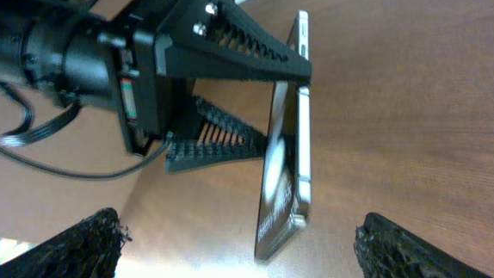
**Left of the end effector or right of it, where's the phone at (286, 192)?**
right

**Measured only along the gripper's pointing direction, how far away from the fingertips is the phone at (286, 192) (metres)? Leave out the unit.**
0.026

